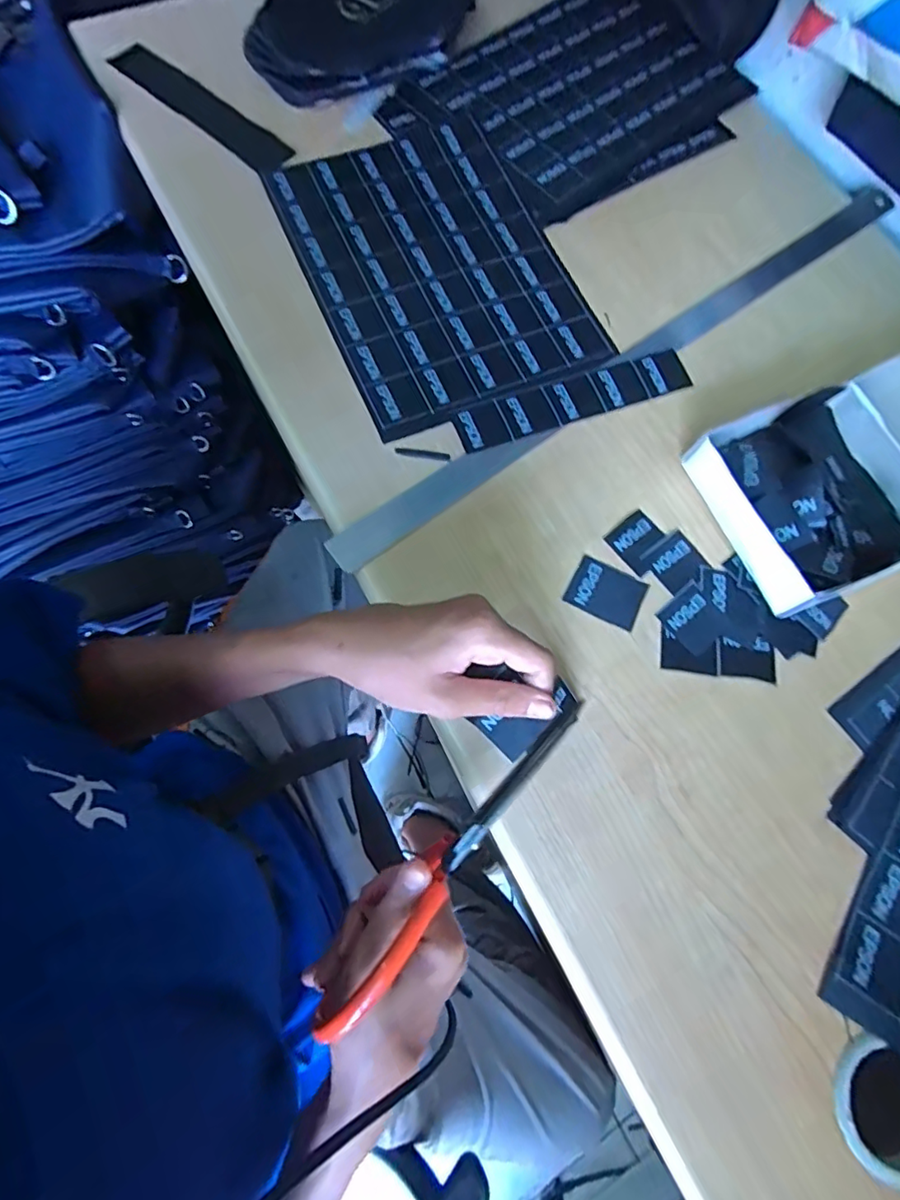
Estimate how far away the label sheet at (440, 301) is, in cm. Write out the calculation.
Endpoints: (383, 144), (499, 398)
True size ≈ 23.8 cm
Size in the image = √((499 - 383)² + (398 - 144)²) = 279 px
Focal length ≈ 550 px
Distance from the camera = focal length · true size / size in the image = 550 · 23.8 / 279 = 46.9 cm
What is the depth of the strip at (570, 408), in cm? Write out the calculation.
Endpoints: (457, 434), (684, 368)
True size ≈ 18.7 cm
Size in the image = √((684 - 457)² + (434 - 368)²) = 236 px
Distance from the camera = focal length · true size / size in the image = 550 · 18.7 / 236 = 43.6 cm
